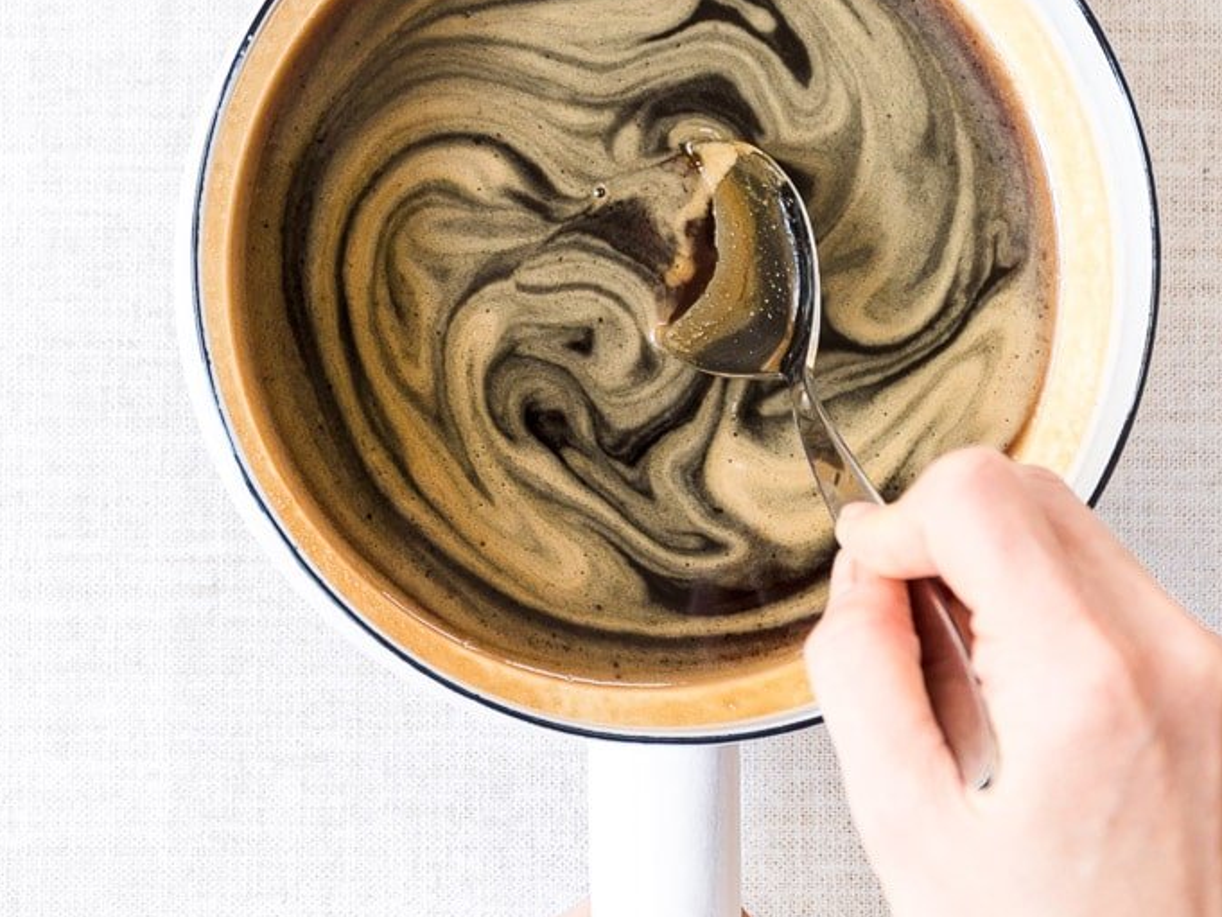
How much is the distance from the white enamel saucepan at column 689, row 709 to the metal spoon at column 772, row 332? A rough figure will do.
8 centimetres
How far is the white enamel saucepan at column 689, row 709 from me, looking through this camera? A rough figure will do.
60 centimetres
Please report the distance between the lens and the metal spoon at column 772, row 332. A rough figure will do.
62 centimetres
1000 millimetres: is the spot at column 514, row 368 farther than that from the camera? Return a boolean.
false
